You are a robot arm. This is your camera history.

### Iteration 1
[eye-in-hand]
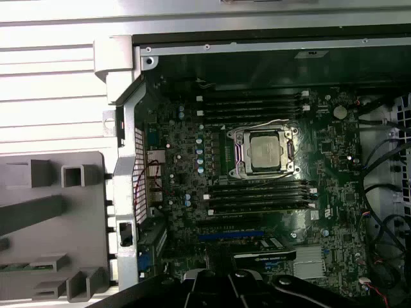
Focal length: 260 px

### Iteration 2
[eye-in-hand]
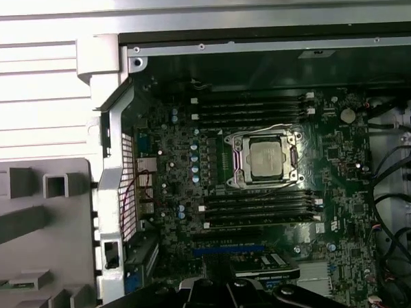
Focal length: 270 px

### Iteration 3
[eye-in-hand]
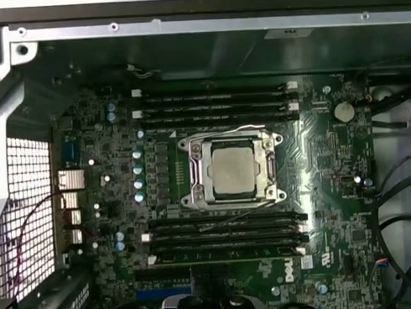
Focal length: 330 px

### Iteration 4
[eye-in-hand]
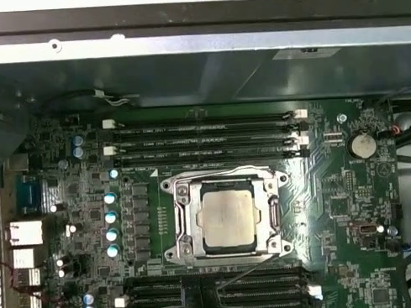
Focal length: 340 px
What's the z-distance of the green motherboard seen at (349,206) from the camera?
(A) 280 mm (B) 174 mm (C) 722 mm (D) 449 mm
A

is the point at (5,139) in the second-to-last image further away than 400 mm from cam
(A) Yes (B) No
B

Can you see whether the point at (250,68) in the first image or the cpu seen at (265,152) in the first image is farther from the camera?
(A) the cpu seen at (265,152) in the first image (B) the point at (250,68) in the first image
A

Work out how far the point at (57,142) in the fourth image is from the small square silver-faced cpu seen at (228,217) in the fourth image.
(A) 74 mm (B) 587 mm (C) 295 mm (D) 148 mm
D

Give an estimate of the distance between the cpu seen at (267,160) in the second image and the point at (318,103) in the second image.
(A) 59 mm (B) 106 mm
B

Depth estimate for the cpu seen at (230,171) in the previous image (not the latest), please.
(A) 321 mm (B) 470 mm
A

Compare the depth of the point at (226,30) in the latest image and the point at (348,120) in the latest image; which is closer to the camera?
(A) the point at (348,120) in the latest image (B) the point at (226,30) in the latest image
B

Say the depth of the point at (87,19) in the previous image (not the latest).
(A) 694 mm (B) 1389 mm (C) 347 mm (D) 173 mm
D

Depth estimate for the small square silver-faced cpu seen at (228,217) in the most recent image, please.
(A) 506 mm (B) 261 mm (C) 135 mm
B

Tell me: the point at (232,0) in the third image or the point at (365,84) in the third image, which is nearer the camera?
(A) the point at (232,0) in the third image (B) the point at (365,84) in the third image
A

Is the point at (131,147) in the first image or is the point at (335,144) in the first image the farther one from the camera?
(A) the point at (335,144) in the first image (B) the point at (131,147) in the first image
A

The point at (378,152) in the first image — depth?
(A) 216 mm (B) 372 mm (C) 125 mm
B

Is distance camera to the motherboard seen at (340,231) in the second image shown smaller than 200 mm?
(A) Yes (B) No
B

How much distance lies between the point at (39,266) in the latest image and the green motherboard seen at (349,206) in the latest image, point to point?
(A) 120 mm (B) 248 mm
B

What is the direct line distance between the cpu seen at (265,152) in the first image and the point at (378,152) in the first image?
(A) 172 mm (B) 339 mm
A

